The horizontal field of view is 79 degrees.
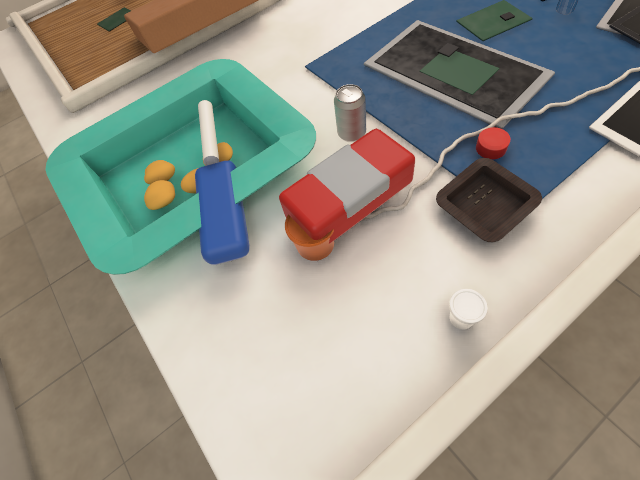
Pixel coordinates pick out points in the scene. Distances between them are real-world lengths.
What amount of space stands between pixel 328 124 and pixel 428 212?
383 mm

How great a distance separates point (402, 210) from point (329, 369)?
15.33 inches

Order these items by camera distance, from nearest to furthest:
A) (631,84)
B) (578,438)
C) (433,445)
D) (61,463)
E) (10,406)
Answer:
(433,445), (631,84), (578,438), (61,463), (10,406)

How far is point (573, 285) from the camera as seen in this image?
0.602m

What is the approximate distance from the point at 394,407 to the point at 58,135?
1.216 metres

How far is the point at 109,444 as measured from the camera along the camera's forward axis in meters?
1.394

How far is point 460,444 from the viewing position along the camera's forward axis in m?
1.261

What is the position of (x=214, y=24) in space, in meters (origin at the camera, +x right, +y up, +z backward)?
(-0.357, 0.730, -1.315)

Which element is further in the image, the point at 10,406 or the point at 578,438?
the point at 10,406

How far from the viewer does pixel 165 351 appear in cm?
78.8

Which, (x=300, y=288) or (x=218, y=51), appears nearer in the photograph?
(x=300, y=288)

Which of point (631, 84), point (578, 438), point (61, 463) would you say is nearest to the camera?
point (631, 84)

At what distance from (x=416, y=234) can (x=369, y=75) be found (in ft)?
1.792

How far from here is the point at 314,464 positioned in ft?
2.145

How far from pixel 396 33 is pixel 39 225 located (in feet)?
6.278

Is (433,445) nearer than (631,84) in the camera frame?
Yes

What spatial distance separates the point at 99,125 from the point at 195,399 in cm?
76.4

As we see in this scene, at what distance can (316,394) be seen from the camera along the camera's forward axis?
710mm

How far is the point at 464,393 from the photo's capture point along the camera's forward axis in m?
0.544

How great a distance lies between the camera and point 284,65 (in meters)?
1.218

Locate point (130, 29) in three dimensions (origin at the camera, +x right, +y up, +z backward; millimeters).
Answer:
(-702, 780, -1439)

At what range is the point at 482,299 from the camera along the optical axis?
0.690 meters

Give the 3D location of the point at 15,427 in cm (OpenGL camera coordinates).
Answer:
(-113.0, -69.6, -144.1)
